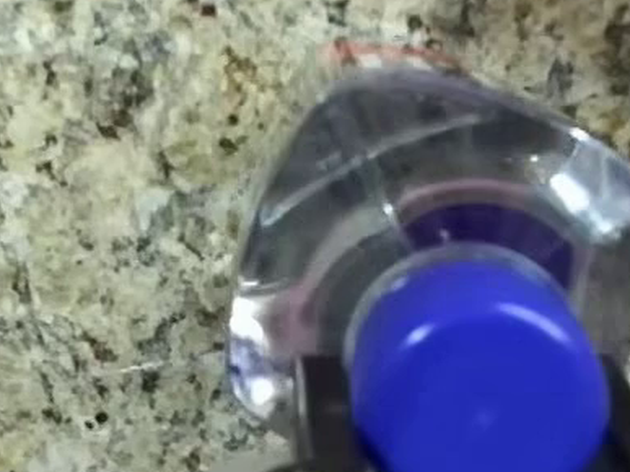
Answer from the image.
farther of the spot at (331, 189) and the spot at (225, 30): spot at (225, 30)
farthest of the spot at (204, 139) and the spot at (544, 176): spot at (204, 139)
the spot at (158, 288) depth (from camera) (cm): 33
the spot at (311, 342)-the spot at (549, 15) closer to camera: spot at (311, 342)
